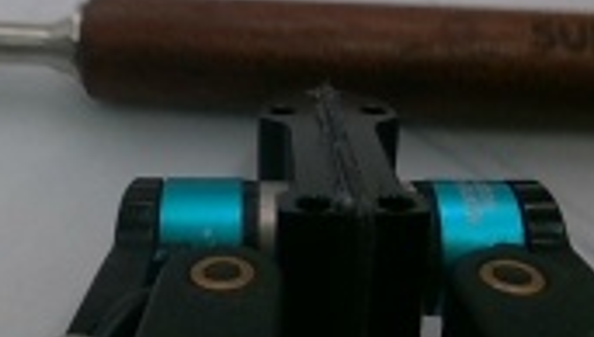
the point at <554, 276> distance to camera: 7.3 centimeters
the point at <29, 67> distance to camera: 12.7 centimeters
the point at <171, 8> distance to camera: 12.1 centimeters
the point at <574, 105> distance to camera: 12.1 centimeters
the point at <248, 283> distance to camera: 7.0 centimeters
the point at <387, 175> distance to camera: 8.2 centimeters
